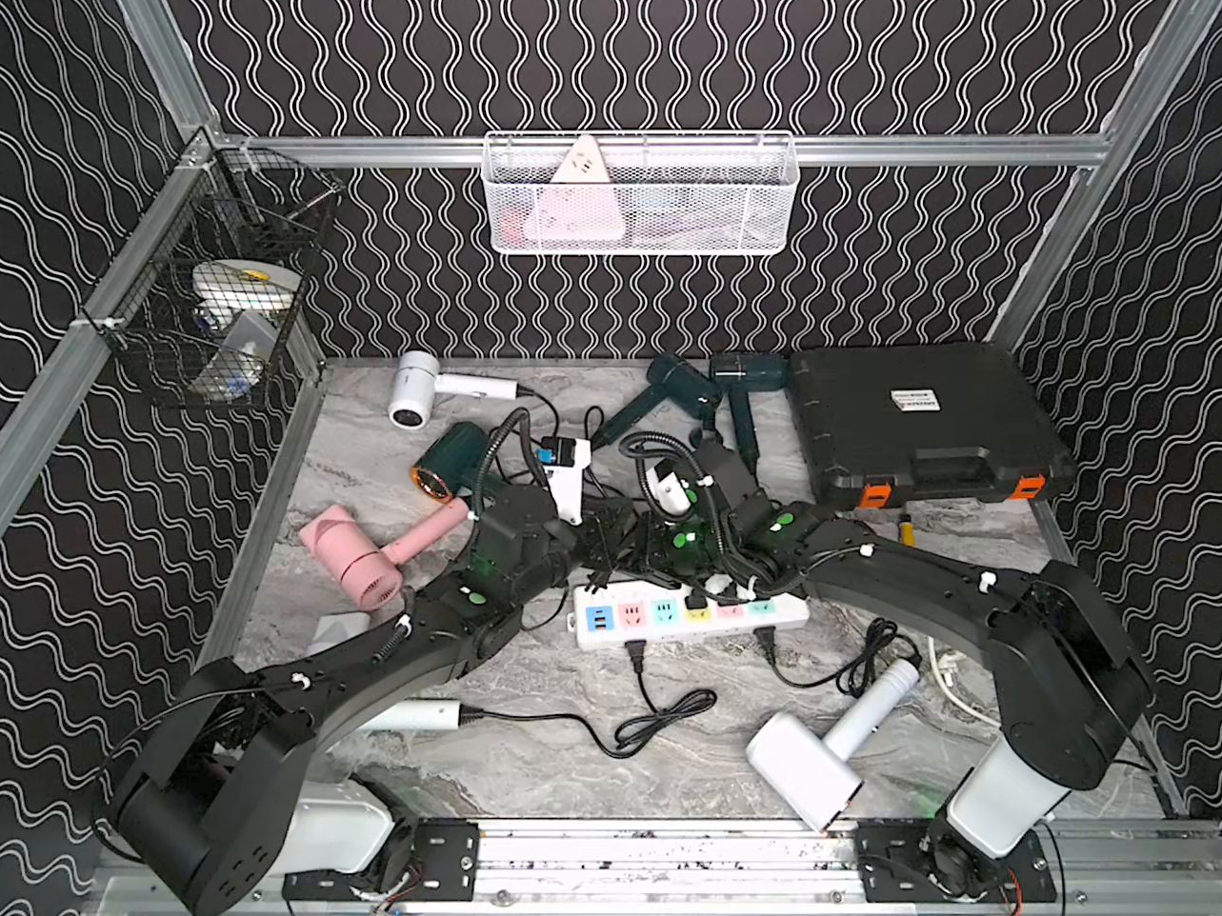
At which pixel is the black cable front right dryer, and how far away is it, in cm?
(853, 676), 87.7 cm
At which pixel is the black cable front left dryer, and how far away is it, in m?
(697, 702), 0.849 m
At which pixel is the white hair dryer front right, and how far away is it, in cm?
(813, 770), 78.2 cm
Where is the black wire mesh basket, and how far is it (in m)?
(211, 303), 0.831 m
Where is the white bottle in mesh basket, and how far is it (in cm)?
(232, 371), 84.1 cm
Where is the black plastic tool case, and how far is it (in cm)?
(926, 423), 107.3 cm
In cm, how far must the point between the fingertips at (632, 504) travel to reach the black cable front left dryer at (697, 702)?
25.1
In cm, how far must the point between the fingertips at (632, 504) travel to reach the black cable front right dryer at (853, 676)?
35.2
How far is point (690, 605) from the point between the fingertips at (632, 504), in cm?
18.0
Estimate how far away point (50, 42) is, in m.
0.69
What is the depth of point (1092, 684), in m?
0.48
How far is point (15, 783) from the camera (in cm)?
65.1
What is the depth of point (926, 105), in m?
0.93
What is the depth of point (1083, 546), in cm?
102.7
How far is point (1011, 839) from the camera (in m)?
0.61
